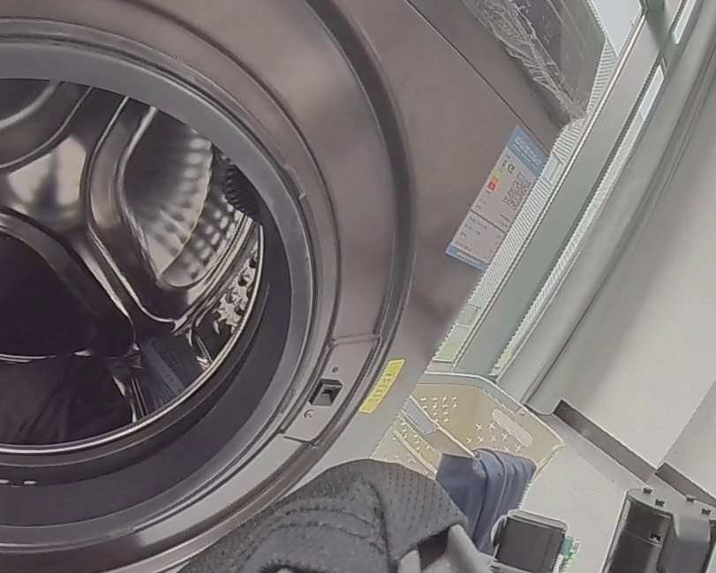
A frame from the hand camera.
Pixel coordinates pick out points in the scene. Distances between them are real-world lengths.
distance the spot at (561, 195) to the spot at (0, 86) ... 78.7 inches
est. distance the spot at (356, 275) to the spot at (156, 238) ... 12.9 inches
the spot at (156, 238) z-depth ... 20.6 inches
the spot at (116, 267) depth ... 19.5 inches
